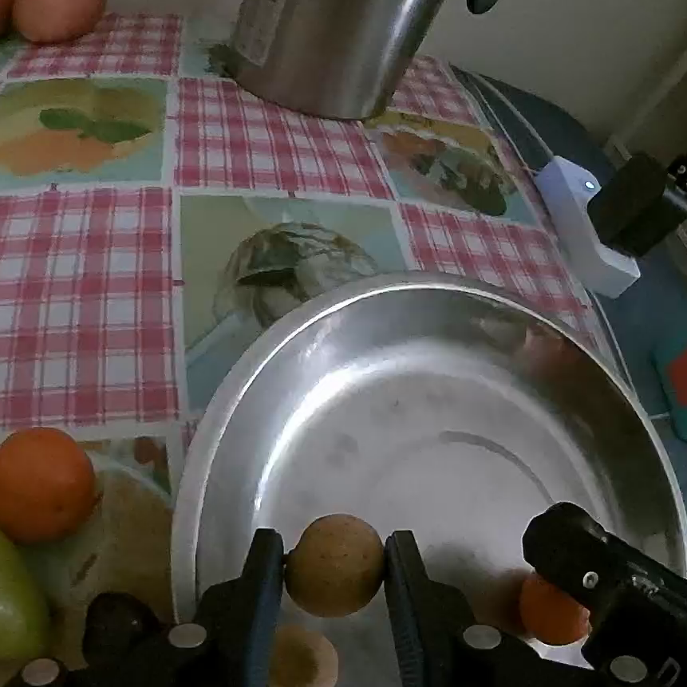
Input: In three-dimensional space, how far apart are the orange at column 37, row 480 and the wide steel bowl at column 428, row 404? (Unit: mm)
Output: 156 millimeters
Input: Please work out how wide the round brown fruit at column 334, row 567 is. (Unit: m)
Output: 0.023 meters
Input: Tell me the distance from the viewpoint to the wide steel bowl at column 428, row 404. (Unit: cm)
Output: 21.0 centimeters
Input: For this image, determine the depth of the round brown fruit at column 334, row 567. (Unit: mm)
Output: 112 millimeters
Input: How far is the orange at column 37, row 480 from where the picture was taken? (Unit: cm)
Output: 12.2 centimeters
